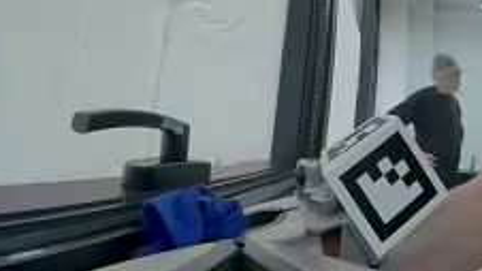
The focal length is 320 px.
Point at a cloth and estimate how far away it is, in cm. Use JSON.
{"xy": [190, 222], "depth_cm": 21.3}
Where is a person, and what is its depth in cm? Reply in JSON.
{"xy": [436, 114], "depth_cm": 196.8}
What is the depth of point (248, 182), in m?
0.43
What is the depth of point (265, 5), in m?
0.60
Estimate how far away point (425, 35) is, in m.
3.32
